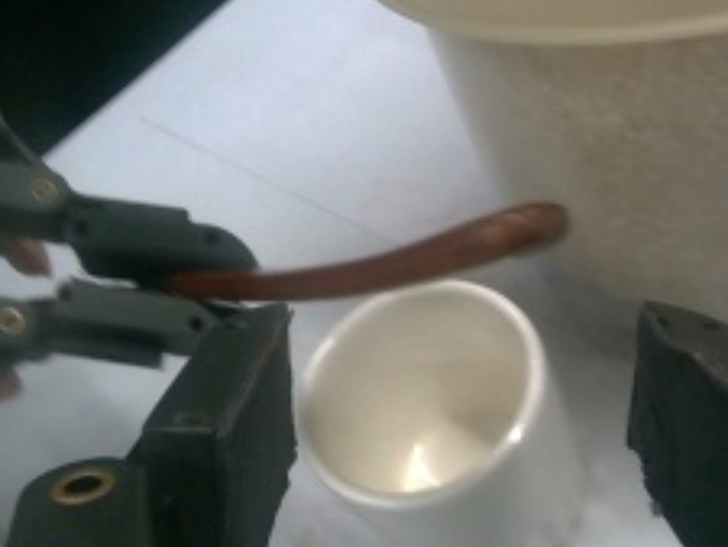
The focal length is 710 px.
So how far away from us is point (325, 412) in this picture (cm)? about 18.2 cm
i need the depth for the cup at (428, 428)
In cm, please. about 21.9 cm
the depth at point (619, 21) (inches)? about 4.7 in
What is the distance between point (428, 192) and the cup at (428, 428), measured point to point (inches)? about 5.2 in
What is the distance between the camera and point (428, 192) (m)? about 0.321 m
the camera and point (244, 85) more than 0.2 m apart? yes
